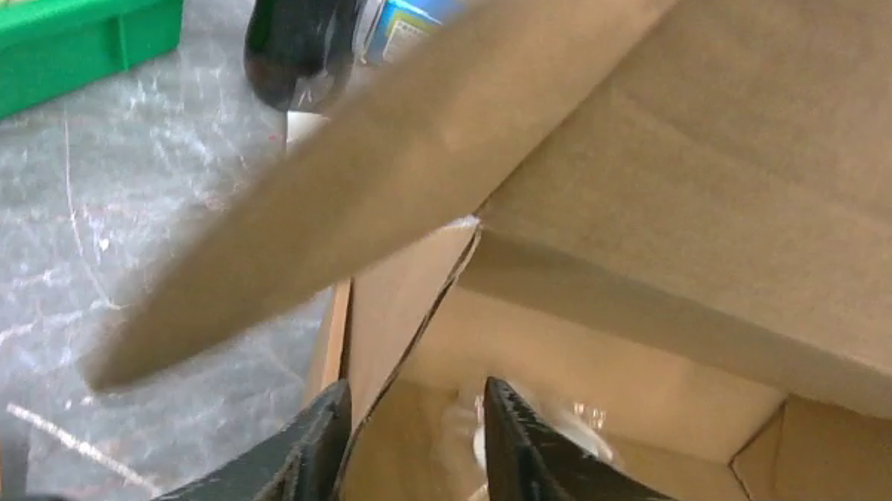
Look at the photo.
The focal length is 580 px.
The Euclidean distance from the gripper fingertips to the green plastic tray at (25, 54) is 26.1 centimetres.
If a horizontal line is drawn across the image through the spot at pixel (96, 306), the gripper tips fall below it.
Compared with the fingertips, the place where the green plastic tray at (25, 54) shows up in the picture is higher.
